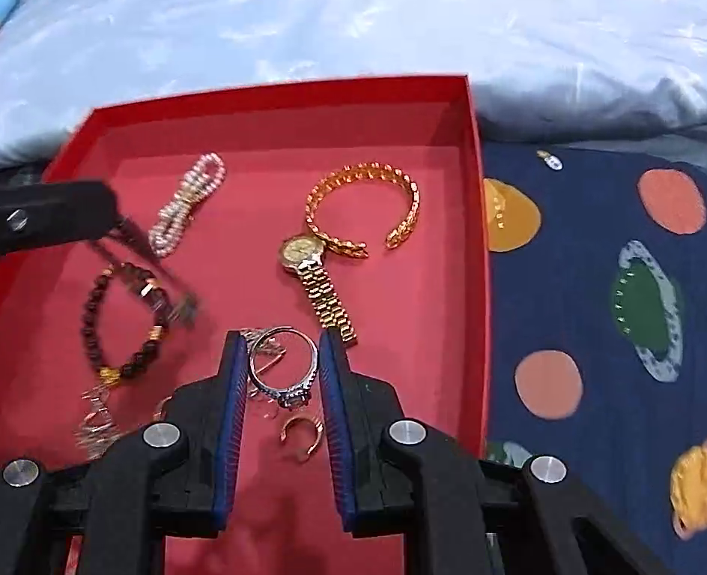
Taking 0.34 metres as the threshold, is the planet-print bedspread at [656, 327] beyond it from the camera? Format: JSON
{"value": false}

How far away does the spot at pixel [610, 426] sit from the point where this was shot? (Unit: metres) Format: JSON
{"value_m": 0.17}

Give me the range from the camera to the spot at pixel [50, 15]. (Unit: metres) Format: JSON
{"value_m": 0.43}

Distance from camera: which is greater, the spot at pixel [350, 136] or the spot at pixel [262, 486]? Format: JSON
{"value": "spot at pixel [350, 136]"}

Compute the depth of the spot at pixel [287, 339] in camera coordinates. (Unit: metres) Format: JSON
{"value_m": 0.21}

